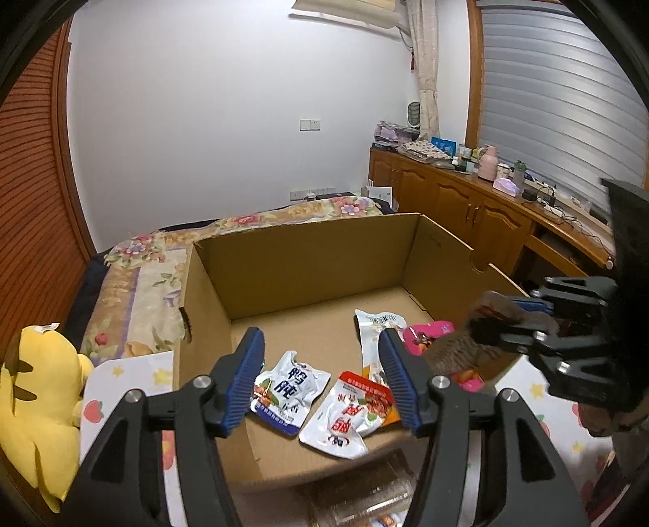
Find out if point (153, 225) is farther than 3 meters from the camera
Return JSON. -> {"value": false}
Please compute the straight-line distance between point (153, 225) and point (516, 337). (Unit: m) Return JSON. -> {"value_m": 2.184}
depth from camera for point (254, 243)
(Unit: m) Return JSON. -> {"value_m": 0.273}
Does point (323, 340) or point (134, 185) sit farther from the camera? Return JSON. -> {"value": "point (134, 185)"}
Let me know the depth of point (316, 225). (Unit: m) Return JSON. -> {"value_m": 0.288}
